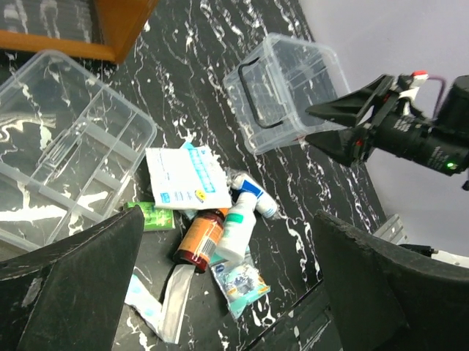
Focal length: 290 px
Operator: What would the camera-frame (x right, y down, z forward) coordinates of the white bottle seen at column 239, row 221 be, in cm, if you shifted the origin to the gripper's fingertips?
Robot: (1.7, 4.3, 25.5)
